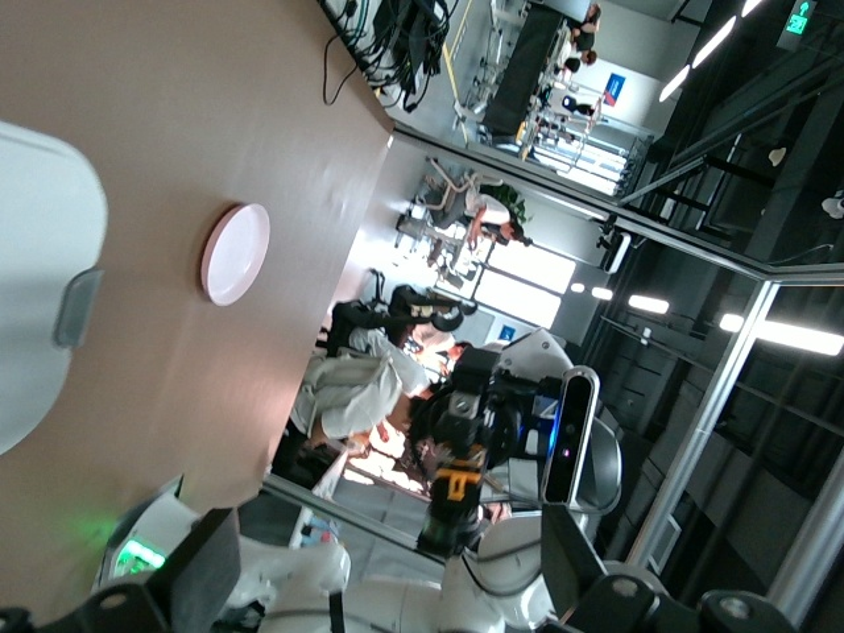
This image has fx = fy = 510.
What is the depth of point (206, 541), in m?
0.128
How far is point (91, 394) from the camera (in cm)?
68.3
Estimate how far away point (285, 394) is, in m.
1.563
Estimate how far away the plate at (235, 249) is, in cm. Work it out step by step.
Physical size: about 18.6 cm
Opposite edges: (217, 303), (251, 203)
Apparent size = sqrt((251 - 217)^2 + (303 - 203)^2) = 106 px
Depth = focal length * physical size / apparent size = 510 * 18.6 / 106 = 89.5 cm
